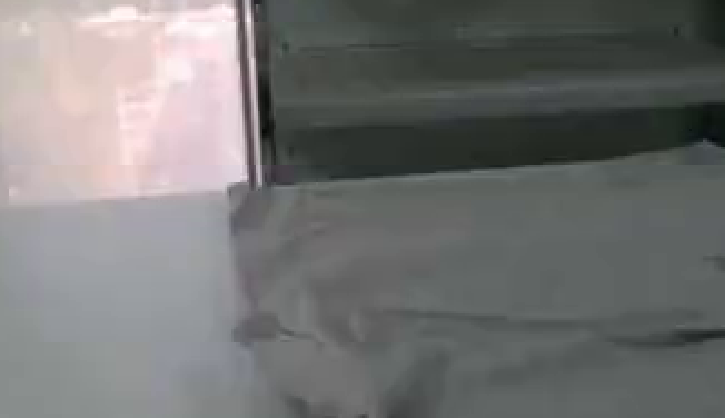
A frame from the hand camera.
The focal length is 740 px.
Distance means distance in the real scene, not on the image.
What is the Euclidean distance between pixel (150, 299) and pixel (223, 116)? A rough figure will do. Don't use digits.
Four feet
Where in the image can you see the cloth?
(619, 336)
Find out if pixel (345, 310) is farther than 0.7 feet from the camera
Yes
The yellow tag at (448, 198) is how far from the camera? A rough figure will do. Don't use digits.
Not found
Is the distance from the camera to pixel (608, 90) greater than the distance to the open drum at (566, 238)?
No open drum in view
